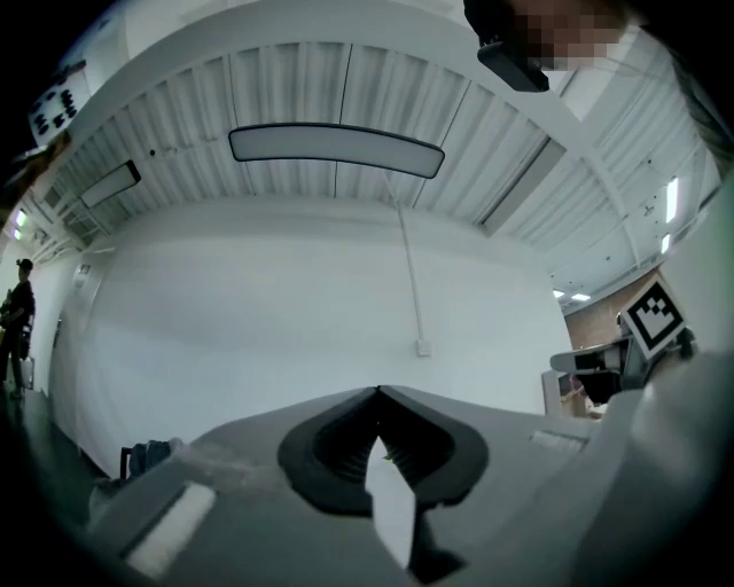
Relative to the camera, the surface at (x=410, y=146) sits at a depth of 71.8 centimeters.
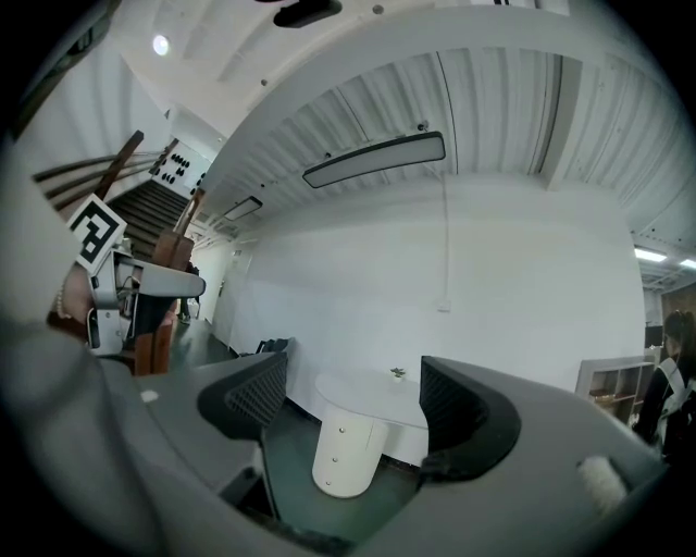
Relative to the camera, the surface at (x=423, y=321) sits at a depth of 110.0 centimeters.
